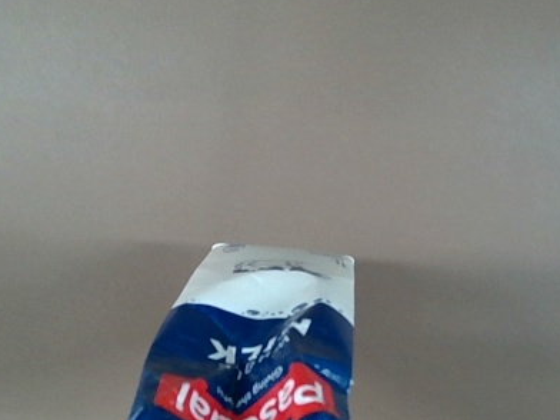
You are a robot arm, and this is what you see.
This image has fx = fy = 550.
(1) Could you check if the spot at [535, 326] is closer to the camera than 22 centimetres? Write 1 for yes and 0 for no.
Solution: 0
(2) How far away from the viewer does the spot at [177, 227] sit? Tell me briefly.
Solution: Roughly 40.7 centimetres from the viewpoint.
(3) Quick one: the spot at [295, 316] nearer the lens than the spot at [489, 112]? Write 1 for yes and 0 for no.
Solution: 1
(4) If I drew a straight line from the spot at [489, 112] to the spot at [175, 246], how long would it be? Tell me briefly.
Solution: Estimated: 24.6 centimetres.
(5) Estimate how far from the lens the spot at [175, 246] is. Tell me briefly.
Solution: The spot at [175, 246] sits about 40.8 centimetres away.
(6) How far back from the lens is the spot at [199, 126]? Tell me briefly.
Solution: That's 40.0 centimetres.
